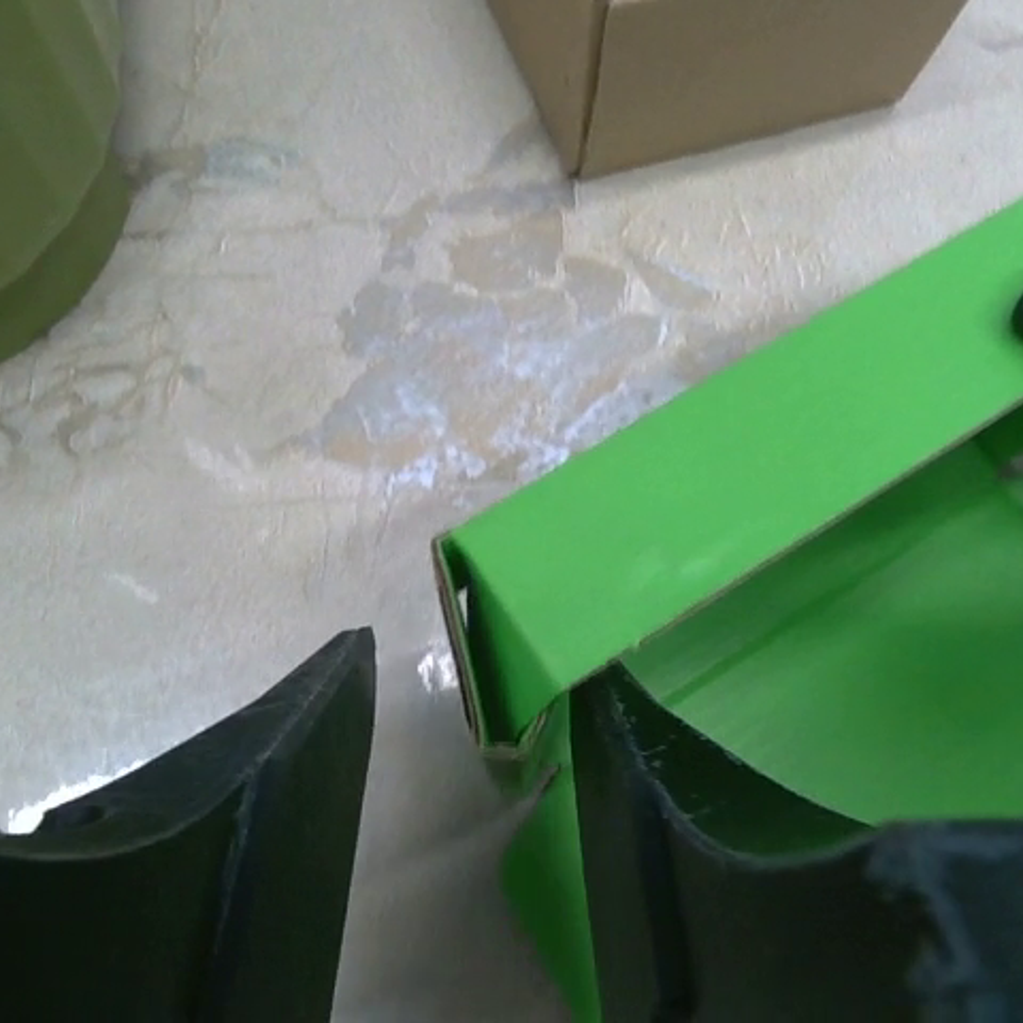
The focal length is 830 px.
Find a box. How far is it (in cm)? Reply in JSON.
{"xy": [638, 84], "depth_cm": 17.7}
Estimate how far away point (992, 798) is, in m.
0.162
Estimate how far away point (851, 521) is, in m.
0.178
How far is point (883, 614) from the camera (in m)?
0.173
